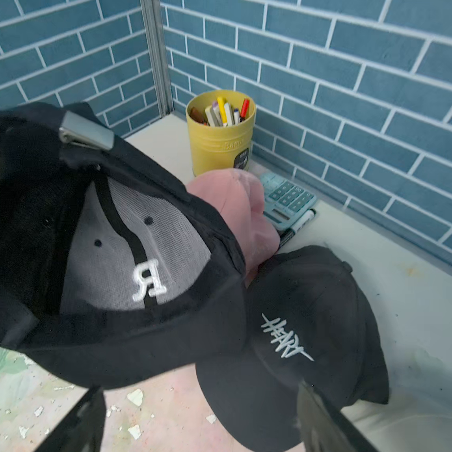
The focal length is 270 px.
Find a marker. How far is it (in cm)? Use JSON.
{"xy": [289, 233], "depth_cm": 47.4}
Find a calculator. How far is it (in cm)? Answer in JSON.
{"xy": [289, 199], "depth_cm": 50.5}
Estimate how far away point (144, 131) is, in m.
0.724
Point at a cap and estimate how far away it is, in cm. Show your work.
Location: (312, 340)
Endpoints: (202, 390), (371, 309)
Span in pixels = sqrt((371 - 202)^2 + (390 - 309)^2) = 187 px
True span: about 22.6 cm
Depth = focal length * true span / span in pixels = 270 * 22.6 / 187 = 32.6 cm
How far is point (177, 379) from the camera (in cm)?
36.4
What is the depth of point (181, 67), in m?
0.678
